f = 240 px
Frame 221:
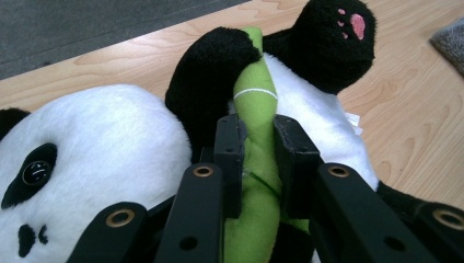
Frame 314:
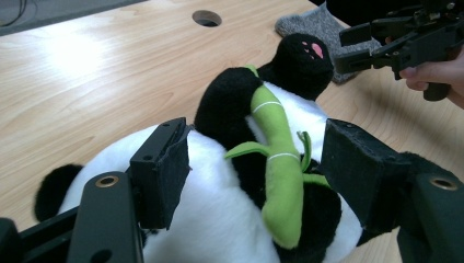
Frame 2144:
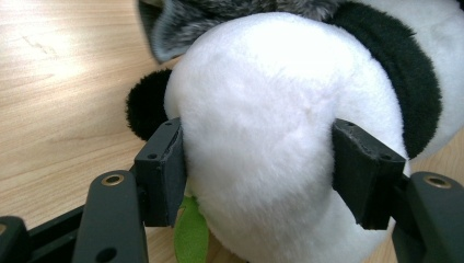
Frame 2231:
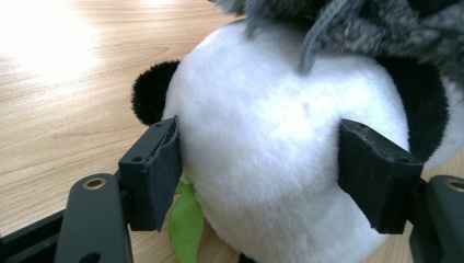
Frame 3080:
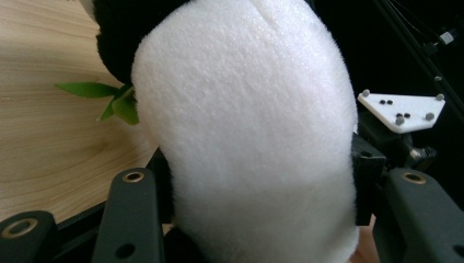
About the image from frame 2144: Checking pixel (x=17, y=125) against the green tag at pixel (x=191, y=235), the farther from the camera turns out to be pixel (x=17, y=125).
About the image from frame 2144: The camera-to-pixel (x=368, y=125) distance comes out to 9.8 cm.
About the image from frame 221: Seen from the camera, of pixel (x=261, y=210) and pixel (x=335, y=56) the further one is pixel (x=335, y=56).
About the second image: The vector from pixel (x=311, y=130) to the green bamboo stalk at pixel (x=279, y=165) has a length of 5.0 cm.
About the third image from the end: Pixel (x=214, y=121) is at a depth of 9.4 cm.
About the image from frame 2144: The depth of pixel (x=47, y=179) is 13.1 cm.
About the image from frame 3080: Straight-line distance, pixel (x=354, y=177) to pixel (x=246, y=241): 4.1 cm.
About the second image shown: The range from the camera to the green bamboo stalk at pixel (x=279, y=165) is 11.6 cm.
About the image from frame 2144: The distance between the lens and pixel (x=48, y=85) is 16.9 cm.
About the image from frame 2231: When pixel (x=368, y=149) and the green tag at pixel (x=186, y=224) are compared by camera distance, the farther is the green tag at pixel (x=186, y=224).
